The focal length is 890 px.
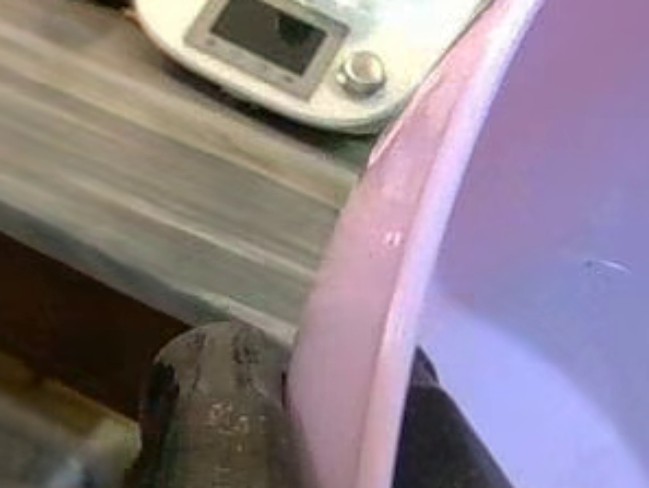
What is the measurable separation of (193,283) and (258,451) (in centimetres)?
33.2

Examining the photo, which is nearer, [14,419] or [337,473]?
[337,473]

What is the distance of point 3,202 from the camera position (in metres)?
0.383

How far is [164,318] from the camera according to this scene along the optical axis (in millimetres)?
388

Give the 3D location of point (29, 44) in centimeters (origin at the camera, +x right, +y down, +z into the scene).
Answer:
(-22.7, -15.4, 66.6)

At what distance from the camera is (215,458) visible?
66mm

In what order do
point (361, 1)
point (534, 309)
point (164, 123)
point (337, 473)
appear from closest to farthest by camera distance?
point (337, 473) → point (534, 309) → point (164, 123) → point (361, 1)

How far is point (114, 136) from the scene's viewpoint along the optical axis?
1.771 ft

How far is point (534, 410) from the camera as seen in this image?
13.1 centimetres

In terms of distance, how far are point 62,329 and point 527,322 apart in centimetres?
31.5

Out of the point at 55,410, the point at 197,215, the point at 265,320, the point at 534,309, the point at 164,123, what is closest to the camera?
the point at 534,309

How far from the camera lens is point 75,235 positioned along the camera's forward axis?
1.263 ft

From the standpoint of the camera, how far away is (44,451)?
95.1 cm

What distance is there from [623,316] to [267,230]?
0.378 metres

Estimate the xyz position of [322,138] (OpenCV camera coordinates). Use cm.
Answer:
(-0.5, -9.4, 81.4)

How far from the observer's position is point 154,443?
0.070 metres

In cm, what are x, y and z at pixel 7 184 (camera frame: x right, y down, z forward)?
(-14.8, -2.8, 39.9)

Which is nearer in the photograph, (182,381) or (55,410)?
(182,381)

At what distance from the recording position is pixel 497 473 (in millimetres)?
68

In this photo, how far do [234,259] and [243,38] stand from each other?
1.233ft

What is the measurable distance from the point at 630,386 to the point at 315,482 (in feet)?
0.289

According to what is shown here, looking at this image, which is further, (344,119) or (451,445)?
(344,119)
